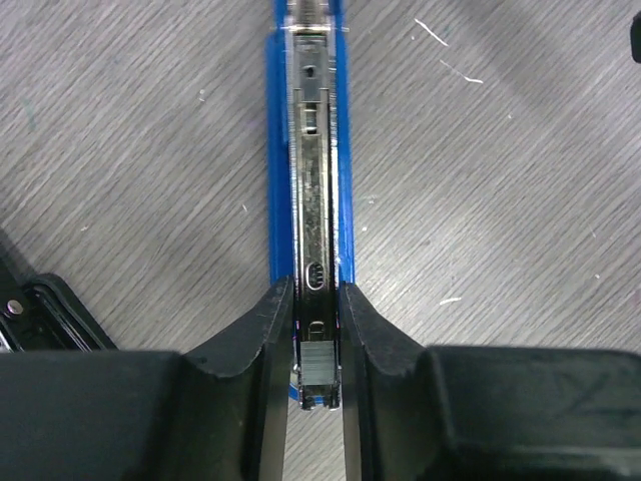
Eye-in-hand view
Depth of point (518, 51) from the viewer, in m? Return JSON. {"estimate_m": 0.17}
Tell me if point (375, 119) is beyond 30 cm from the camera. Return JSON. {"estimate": false}
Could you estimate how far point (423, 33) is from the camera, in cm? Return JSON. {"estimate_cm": 16}
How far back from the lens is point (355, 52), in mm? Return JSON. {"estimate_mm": 160}
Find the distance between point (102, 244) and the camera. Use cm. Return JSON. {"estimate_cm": 16}
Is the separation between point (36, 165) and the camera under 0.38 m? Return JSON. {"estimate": true}
